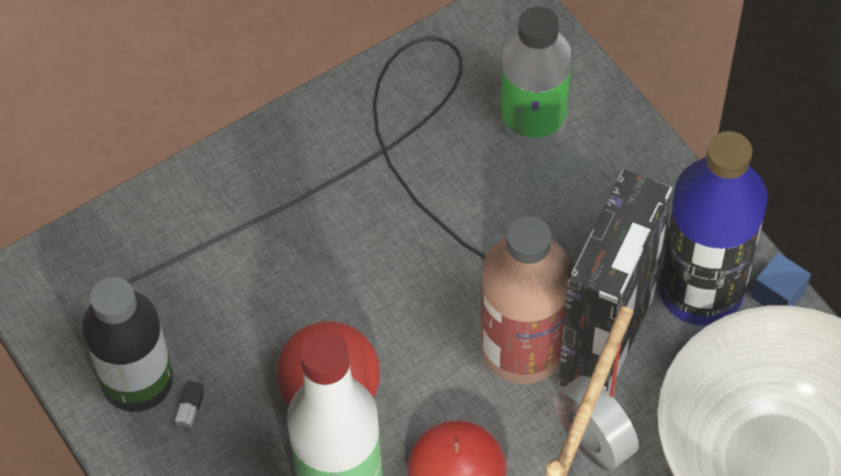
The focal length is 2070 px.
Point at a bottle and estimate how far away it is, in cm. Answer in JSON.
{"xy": [524, 302], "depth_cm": 143.0}
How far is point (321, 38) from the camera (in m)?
2.767
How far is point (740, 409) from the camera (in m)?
1.509
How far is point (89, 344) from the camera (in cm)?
145.2
